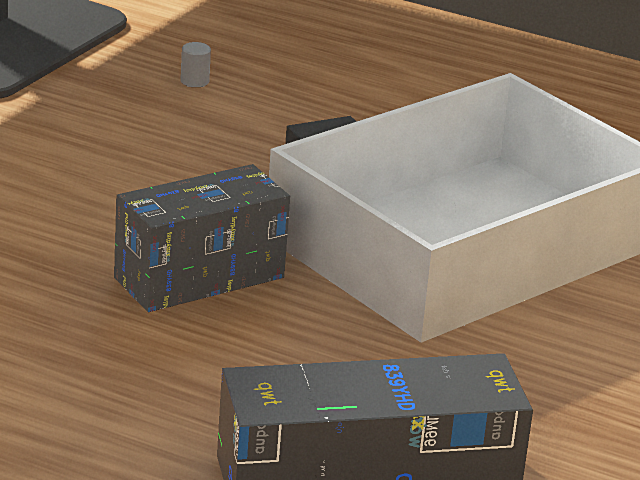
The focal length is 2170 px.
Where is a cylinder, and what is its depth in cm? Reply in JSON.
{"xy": [195, 64], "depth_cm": 194.1}
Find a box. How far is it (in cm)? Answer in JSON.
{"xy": [200, 237], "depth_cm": 161.1}
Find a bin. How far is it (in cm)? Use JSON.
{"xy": [456, 191], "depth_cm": 181.3}
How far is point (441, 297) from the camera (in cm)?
160.2
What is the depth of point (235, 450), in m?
1.39
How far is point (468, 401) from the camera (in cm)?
141.6
